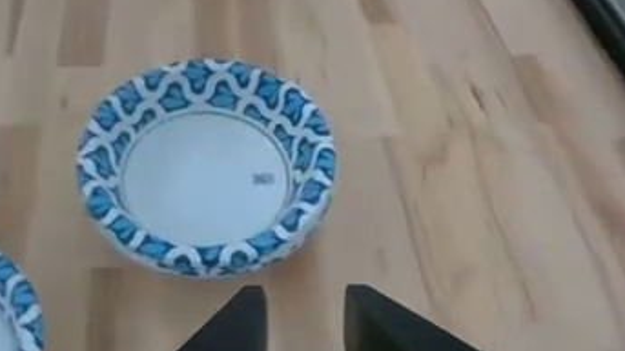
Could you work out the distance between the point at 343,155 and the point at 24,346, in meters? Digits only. 0.289
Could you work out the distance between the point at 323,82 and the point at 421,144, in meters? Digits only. 0.110
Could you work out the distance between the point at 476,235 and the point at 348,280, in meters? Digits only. 0.109
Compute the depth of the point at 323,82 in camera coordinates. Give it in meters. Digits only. 0.561
